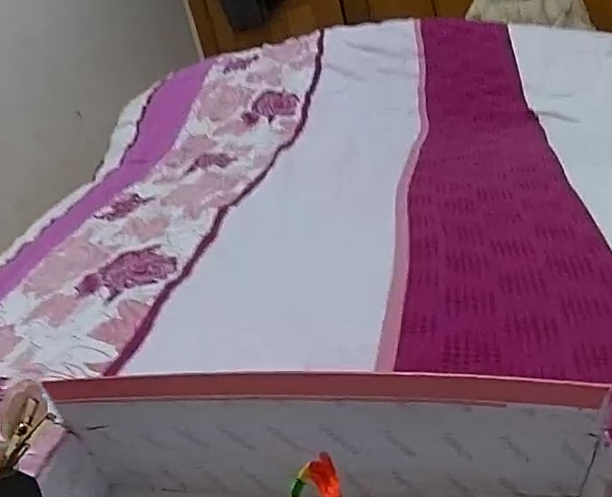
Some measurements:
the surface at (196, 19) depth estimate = 121.3 in
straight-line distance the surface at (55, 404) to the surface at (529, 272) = 13.4 in
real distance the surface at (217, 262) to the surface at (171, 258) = 2.4 in
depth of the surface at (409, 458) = 9.3 in
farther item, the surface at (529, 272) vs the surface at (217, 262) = the surface at (217, 262)
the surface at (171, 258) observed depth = 22.4 in
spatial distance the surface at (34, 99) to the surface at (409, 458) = 86.9 in
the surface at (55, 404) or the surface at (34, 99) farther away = the surface at (34, 99)
